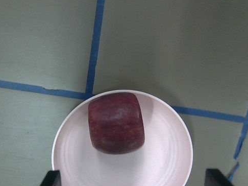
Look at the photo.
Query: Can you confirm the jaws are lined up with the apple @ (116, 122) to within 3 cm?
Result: yes
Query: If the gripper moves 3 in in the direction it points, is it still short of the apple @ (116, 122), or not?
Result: yes
